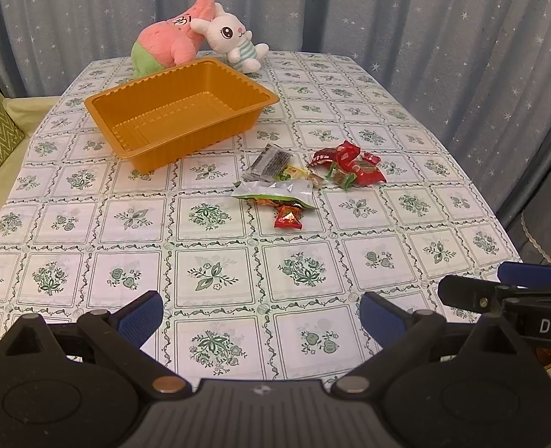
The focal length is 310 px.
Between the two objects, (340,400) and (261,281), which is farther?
(261,281)

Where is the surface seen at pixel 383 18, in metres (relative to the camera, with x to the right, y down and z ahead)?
(0.352, -0.649, 0.803)

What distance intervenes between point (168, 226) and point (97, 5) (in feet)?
3.09

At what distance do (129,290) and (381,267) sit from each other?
11.64 inches

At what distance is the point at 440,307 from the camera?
0.33m

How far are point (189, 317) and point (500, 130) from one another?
135.2cm

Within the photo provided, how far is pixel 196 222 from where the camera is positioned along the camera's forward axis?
0.38 m

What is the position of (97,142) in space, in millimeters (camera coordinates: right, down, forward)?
(-306, -140, 466)

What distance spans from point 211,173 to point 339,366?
31.1cm

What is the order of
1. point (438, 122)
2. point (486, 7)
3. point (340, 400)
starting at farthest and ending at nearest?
point (438, 122) → point (486, 7) → point (340, 400)

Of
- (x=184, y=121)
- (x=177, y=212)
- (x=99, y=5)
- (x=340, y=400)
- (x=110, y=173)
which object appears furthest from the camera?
(x=99, y=5)

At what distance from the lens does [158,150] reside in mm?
402

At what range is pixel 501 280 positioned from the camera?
0.689 feet

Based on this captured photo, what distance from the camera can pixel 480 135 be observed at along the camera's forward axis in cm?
109.8

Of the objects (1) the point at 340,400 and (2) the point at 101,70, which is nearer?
(1) the point at 340,400

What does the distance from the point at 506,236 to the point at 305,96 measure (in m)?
0.48

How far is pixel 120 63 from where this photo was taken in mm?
701

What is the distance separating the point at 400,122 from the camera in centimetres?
61.1

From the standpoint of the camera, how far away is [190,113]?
53.7 cm

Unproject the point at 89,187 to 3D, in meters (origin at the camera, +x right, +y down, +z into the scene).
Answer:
(-0.271, -0.052, 0.400)

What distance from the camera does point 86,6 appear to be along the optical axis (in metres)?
0.74

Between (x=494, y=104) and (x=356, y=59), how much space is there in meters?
0.63

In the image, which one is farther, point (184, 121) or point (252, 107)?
point (184, 121)
